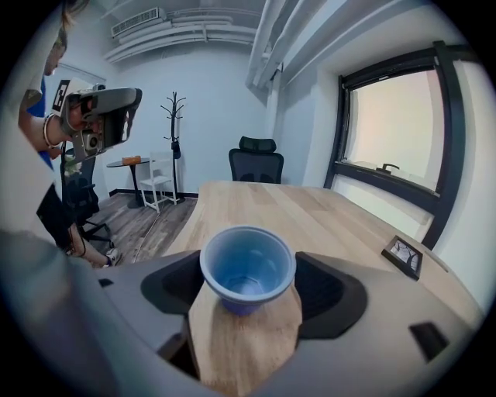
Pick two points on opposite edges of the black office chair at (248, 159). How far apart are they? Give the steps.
True span ~ 52.8 cm
Endpoints: (229, 158), (283, 161)
Span in the image = sqrt((283 - 229)**2 + (161 - 158)**2) = 54 px
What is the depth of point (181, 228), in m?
1.26
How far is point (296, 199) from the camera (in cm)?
45.6
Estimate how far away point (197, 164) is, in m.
1.89
